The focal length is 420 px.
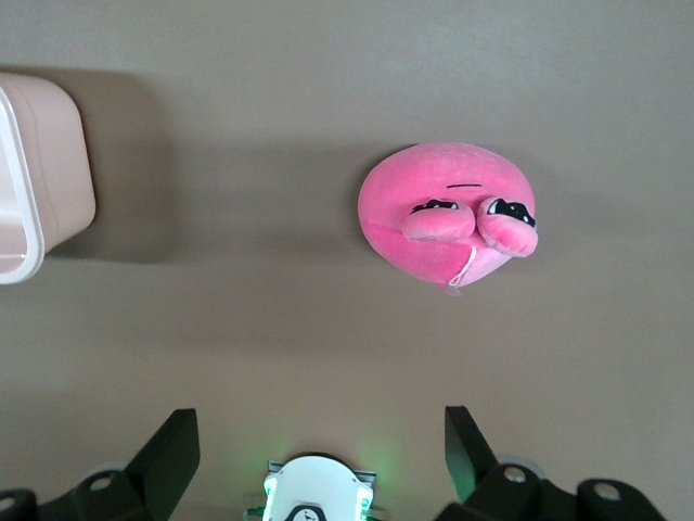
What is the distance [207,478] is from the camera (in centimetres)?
75.5

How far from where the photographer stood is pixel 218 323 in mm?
628

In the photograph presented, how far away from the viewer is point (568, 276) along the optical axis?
547 millimetres

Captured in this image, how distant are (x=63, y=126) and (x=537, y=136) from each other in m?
0.555

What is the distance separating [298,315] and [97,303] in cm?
31.4

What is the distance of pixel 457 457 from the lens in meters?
0.134

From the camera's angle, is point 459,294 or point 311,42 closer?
point 311,42

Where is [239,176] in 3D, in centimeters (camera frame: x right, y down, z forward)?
(-14.2, -11.1, 54.0)

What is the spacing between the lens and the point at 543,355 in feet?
1.950

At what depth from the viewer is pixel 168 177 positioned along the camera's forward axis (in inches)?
21.66

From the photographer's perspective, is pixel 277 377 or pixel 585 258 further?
pixel 277 377

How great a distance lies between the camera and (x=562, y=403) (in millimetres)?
620

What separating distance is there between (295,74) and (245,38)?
2.69 inches

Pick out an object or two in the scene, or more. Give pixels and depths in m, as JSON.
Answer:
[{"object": "toy", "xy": [439, 217], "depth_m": 0.344}]

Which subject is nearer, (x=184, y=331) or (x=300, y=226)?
(x=300, y=226)

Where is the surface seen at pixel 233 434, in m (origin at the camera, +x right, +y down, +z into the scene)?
(-0.197, 0.293, 0.709)

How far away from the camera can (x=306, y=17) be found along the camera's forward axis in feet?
1.526

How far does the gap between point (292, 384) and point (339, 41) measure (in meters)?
0.485
